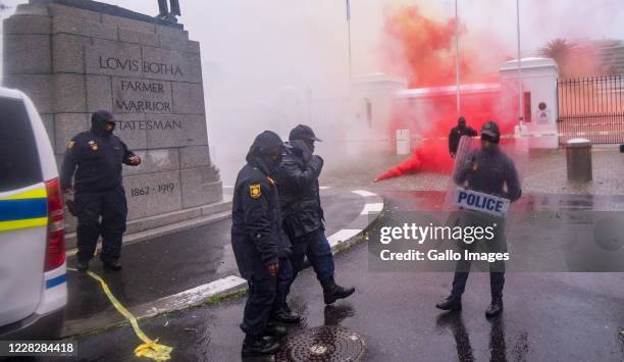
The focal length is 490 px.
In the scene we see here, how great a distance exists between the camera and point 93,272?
17.4ft

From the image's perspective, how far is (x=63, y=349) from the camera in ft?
11.3

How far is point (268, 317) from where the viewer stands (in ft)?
12.0

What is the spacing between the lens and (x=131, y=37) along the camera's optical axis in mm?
7152

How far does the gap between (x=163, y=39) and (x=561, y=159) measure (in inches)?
413

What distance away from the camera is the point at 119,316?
404cm

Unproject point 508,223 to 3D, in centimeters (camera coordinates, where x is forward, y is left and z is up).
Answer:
(698, -279, -61)

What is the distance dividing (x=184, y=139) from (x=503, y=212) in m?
5.50

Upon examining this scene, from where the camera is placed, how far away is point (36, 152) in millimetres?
2945

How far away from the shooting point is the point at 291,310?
13.3 feet

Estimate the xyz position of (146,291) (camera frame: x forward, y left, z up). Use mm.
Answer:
(4695, 1584, -1053)

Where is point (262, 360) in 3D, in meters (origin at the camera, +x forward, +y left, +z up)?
(3.29, 0.33, -1.20)

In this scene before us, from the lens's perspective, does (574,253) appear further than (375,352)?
Yes

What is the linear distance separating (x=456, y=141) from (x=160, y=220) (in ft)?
21.5

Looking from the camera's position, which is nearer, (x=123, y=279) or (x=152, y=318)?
(x=152, y=318)

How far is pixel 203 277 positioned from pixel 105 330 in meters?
1.32

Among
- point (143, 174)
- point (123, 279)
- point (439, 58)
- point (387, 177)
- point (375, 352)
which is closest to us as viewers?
point (375, 352)

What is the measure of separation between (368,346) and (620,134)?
16.7 meters

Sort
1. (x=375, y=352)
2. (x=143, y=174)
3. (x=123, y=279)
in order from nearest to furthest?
(x=375, y=352) < (x=123, y=279) < (x=143, y=174)

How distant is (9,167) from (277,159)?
5.41 feet

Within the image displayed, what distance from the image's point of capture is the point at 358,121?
774 inches

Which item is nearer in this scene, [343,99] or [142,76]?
[142,76]

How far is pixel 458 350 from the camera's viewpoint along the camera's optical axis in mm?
3326
